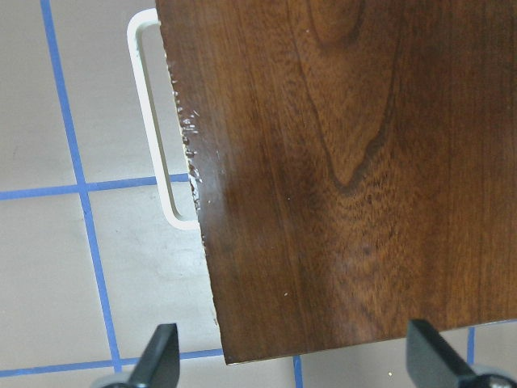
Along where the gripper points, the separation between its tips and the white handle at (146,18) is 13 centimetres.
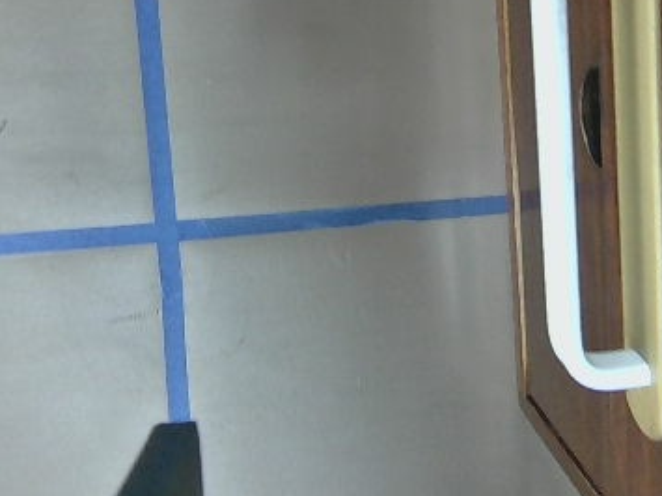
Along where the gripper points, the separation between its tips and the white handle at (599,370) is 12 centimetres.
